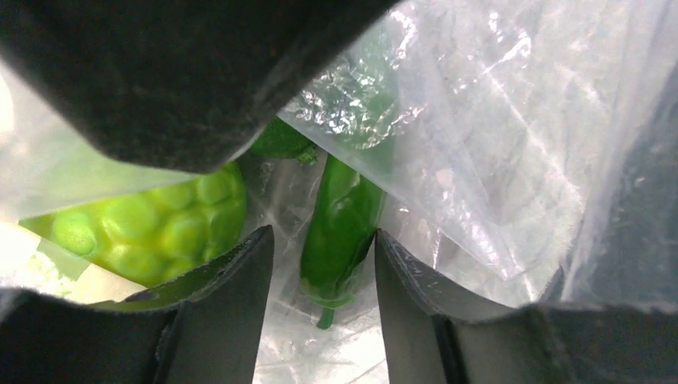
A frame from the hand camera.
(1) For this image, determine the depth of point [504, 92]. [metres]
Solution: 0.167 metres
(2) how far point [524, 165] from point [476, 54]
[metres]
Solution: 0.058 metres
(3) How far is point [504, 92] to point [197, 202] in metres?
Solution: 0.148 metres
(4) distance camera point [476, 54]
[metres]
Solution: 0.166 metres
